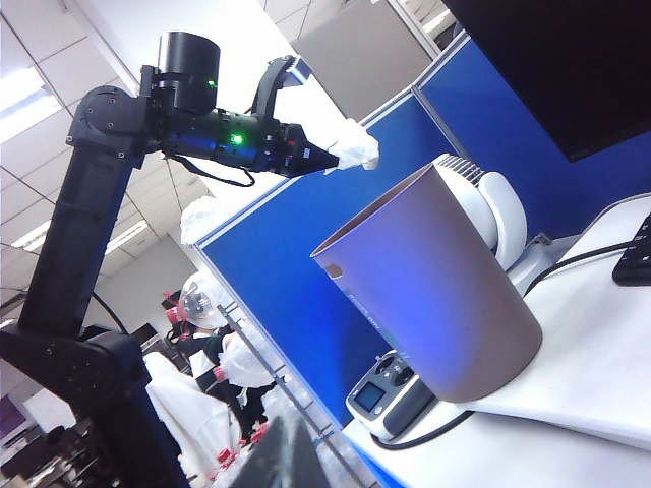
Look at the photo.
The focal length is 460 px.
Ignoring sideways offset, the trash can is ahead of the fingertips along the gripper's axis by 36.9 centimeters.
Laterally, the trash can lies away from the gripper tips by 8.9 centimeters to the right.
